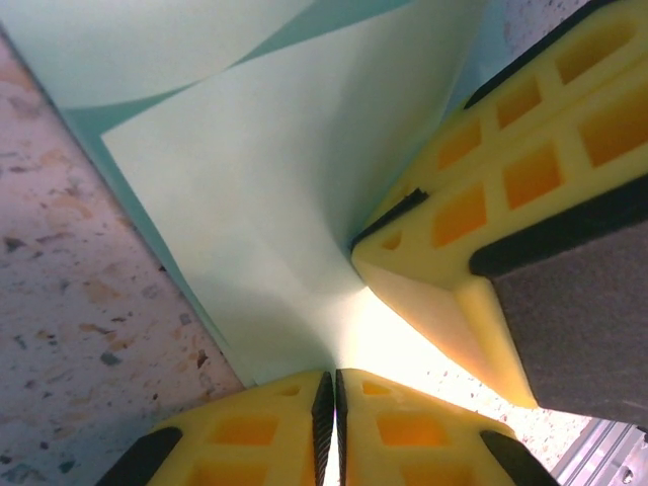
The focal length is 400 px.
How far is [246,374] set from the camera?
8.0 centimetres

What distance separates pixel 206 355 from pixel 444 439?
4.4 cm

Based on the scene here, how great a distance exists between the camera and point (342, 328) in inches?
3.59

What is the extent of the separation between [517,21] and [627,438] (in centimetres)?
28.6

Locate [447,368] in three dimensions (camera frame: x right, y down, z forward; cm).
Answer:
(3.7, 3.8, 12.0)

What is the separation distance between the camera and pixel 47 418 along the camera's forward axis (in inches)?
2.40

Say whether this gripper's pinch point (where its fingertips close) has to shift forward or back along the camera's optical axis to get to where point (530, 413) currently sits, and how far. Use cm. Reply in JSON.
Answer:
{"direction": "forward", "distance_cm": 7.0}

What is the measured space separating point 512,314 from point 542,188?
0.016 m

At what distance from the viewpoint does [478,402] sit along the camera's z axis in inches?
5.37

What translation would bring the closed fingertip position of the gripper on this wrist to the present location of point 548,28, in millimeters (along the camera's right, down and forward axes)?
(60, -92, 13)

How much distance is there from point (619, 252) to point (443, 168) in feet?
0.123

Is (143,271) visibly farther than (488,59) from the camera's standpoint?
No

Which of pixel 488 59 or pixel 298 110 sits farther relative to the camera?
pixel 488 59

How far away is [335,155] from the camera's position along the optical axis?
78 mm

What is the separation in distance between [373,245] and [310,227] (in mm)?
13

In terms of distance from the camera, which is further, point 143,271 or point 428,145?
point 428,145

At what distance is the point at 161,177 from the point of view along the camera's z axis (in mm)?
61

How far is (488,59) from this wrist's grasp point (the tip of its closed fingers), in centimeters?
8.8

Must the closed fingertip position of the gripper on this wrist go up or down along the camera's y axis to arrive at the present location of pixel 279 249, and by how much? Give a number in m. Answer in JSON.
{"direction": "up", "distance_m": 0.033}

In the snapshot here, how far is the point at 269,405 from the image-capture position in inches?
2.78

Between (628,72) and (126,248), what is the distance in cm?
7.4

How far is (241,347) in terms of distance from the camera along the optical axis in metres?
0.077

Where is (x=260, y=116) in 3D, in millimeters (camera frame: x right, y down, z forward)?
(-11, -21, 67)

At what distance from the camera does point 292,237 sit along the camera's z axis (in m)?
0.077

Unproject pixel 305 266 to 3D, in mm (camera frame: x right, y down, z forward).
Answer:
(-4, 5, 80)
